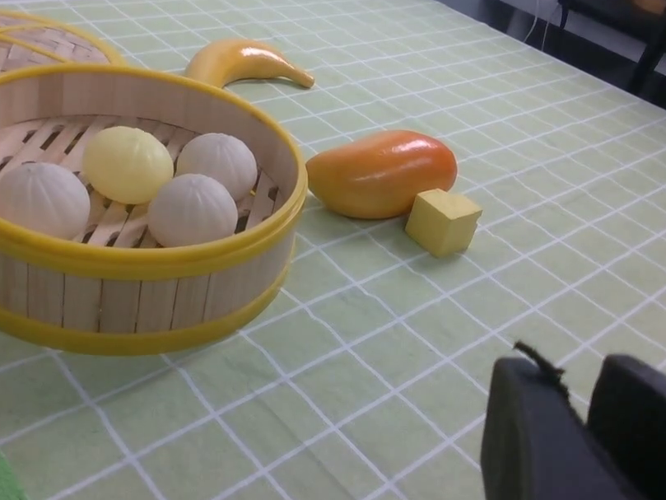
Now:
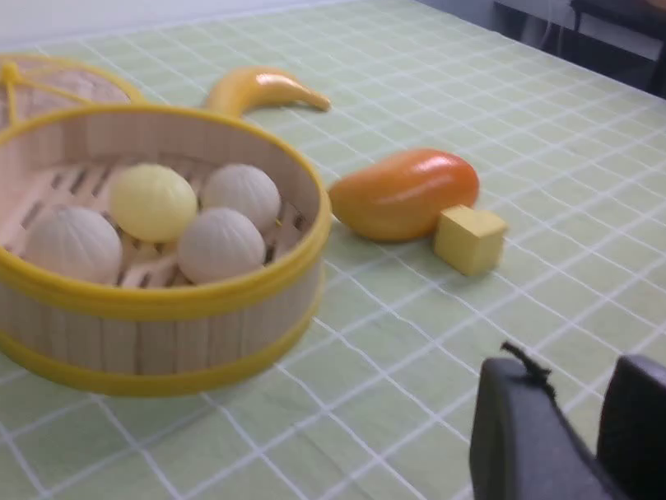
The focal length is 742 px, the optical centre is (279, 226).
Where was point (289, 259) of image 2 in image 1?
[261, 229]
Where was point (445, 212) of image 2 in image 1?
[421, 194]
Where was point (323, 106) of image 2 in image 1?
[306, 83]
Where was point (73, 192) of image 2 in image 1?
[45, 148]
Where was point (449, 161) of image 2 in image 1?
[428, 144]
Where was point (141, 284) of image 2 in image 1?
[108, 243]
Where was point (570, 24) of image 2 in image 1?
[557, 20]
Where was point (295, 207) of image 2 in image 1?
[272, 178]
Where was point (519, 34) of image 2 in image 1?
[506, 26]
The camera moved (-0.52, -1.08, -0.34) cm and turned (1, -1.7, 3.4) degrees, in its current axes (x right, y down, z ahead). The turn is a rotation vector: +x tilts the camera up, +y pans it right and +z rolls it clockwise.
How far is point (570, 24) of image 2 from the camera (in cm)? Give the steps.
Match in image 1: (557, 20)
Lens distortion: small
Without the rotation = (557, 20) rotated by (-1, 1.7, -3.4) degrees = (568, 15)
Parallax in y = 15 − 24 = -9 px, too small to triangulate
Depth by eye ≈ 126.8 cm
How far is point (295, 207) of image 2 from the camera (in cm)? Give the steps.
Match in image 1: (272, 178)
Lens distortion: small
Without the rotation = (272, 178) rotated by (-1, 1.7, -3.4) degrees = (292, 191)
Parallax in y = 191 − 207 = -16 px
Pixels from centre = 191 − 226 = -35 px
Depth = (focal length × move down − pixels from centre × move ahead) ÷ parallax = (742 × (-1.08) − (-35) × (-0.34)) ÷ (-16) = (-801.36 − 11.9) ÷ (-16) = -813.26 ÷ (-16) = 50.8 cm
